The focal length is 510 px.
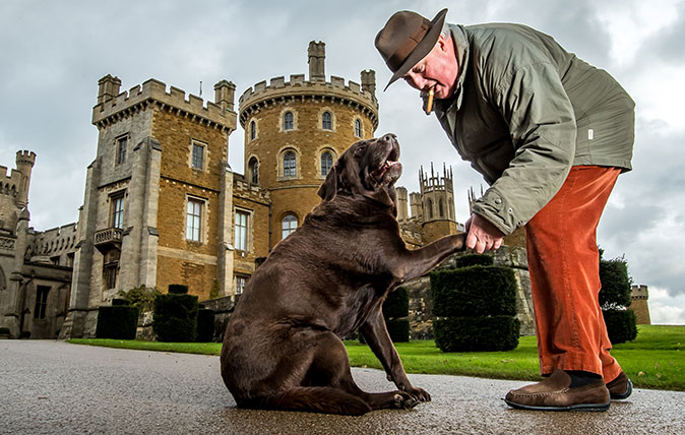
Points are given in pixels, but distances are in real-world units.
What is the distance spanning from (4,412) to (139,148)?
24.3 meters

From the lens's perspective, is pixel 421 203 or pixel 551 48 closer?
pixel 551 48

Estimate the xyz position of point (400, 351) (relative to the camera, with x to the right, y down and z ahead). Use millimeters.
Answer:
(1205, 2756, 10445)

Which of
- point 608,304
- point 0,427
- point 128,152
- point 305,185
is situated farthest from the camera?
point 305,185

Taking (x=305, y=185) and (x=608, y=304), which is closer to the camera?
(x=608, y=304)

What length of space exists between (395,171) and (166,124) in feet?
83.3

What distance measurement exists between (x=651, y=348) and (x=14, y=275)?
31.0m

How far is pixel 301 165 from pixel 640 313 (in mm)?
21956

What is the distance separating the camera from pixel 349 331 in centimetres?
270

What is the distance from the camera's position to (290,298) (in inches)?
98.8

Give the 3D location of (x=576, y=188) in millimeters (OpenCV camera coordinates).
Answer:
(1194, -148, 2582)

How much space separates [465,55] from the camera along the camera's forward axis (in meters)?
2.66

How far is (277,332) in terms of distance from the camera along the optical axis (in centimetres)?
242

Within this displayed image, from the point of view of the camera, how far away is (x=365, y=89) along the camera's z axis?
113 ft

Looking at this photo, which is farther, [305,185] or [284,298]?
[305,185]

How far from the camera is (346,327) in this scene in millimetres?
2641

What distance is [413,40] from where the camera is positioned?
2.53 m

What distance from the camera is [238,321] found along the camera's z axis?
254cm

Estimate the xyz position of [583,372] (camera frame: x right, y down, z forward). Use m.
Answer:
(1.18, 0.76, 2.48)

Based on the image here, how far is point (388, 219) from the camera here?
269cm

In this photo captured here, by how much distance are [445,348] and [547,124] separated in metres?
9.03

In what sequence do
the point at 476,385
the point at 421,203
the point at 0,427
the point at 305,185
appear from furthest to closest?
the point at 421,203
the point at 305,185
the point at 476,385
the point at 0,427

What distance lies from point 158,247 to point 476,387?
879 inches
